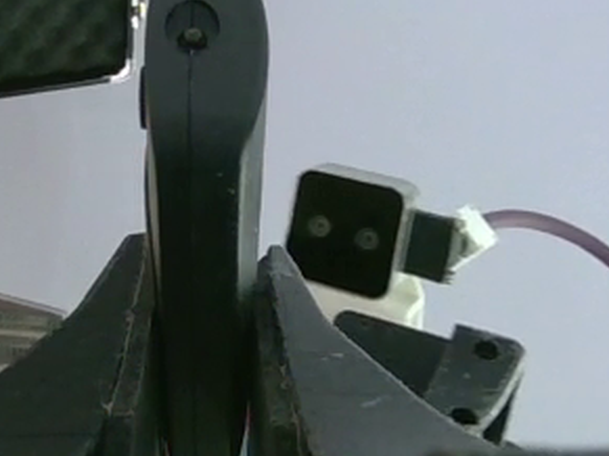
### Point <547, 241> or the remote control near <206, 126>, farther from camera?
point <547, 241>

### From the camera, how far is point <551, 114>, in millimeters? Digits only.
908

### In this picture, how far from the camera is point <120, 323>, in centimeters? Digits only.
10.6

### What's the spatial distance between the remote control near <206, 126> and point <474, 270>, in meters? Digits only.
0.809

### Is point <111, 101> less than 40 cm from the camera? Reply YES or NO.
NO

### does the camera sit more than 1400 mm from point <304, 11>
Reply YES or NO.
NO

